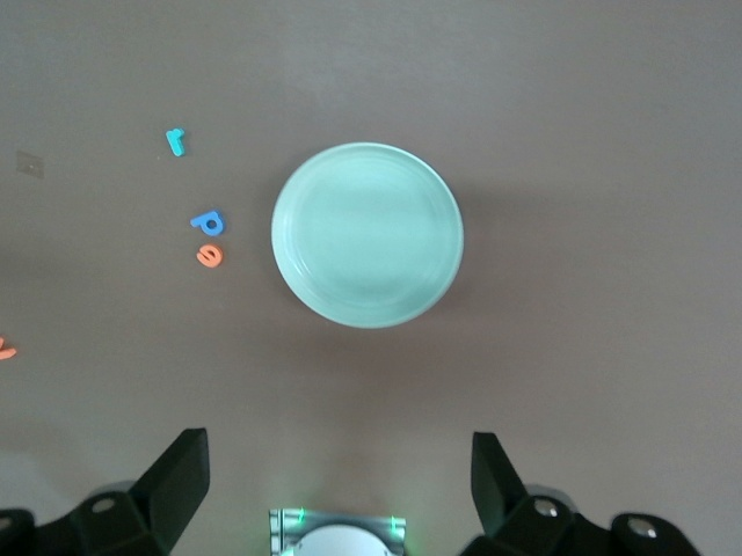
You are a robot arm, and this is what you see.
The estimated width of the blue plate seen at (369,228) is 19.8 cm.
